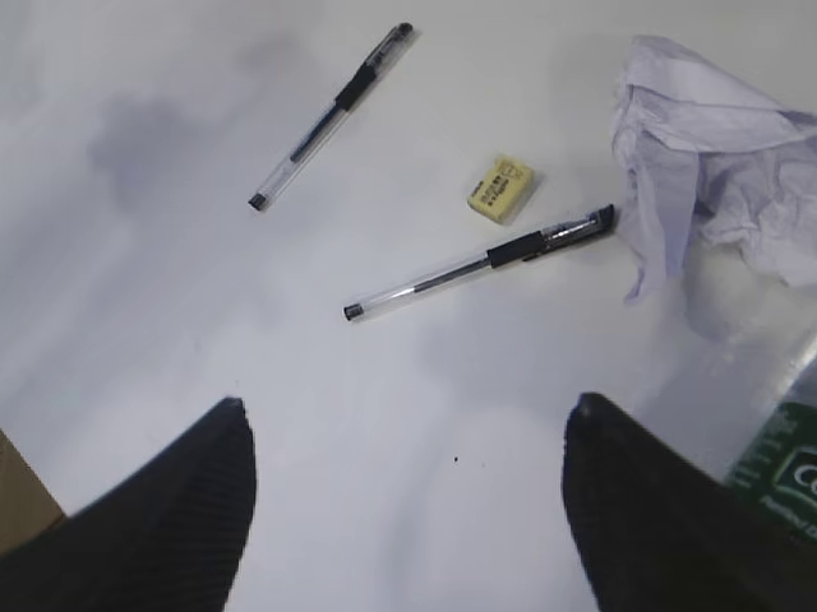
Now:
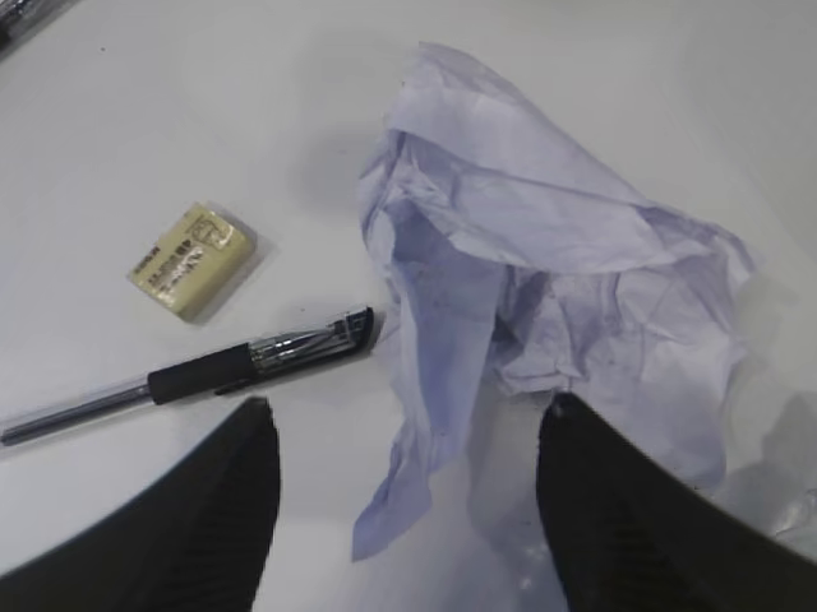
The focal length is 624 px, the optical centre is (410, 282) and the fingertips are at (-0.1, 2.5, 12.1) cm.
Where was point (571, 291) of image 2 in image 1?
[747, 180]
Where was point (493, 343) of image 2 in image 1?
[696, 213]
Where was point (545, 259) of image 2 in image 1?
[725, 145]
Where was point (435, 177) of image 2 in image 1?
[653, 111]
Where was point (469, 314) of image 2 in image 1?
[679, 189]
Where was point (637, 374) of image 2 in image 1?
[794, 221]
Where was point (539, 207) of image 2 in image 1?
[718, 120]
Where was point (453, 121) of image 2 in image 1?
[662, 76]
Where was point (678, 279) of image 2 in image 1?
[813, 156]
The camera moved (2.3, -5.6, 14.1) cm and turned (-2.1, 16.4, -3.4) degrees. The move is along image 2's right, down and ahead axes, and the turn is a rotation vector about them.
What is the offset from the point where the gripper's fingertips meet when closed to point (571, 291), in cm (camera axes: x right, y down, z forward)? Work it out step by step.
In image 1: (747, 180)
Lens distortion: small
Corrected for the turn = (747, 180) rotated by (2.1, -16.4, 3.4) degrees = (549, 181)
Parallax in y = 181 - 291 = -110 px
Pixels from centre = 181 - 282 = -101 px
Depth = (focal length · move down - pixels from centre · move ahead) / parallax = (624 · (-5.6) - (-101) · 14.1) / (-110) = (-3494.4 - (-1424.1)) / (-110) = -2070.3 / (-110) = 18.8 cm
Right of the camera = (x - centre x) · depth / focal length = (571 - 410) · 18.8 / 624 = 4.9 cm
Down from the camera = (y - centre y) · depth / focal length = (291 - 282) · 18.8 / 624 = 0.3 cm
Offset = (right, down, depth) - fingertips = (4.9, 0.3, 18.8) - (-0.1, 2.5, 12.1) = (5.0, -2.2, 6.7) cm
Would closing now pinch that exact spot? no
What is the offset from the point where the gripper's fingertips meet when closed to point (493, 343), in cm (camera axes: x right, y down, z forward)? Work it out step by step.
In image 1: (696, 213)
Lens distortion: small
Corrected for the turn = (696, 213) rotated by (2.1, -16.4, 3.4) degrees = (505, 207)
Parallax in y = 207 - 343 = -136 px
Pixels from centre = 207 - 282 = -75 px
Depth = (focal length · move down - pixels from centre · move ahead) / parallax = (624 · (-5.6) - (-75) · 14.1) / (-136) = (-3494.4 - (-1057.5)) / (-136) = -2436.9 / (-136) = 17.9 cm
Right of the camera = (x - centre x) · depth / focal length = (493 - 410) · 17.9 / 624 = 2.4 cm
Down from the camera = (y - centre y) · depth / focal length = (343 - 282) · 17.9 / 624 = 1.7 cm
Offset = (right, down, depth) - fingertips = (2.4, 1.7, 17.9) - (-0.1, 2.5, 12.1) = (2.5, -0.8, 5.8) cm
Would closing now pinch that exact spot? no
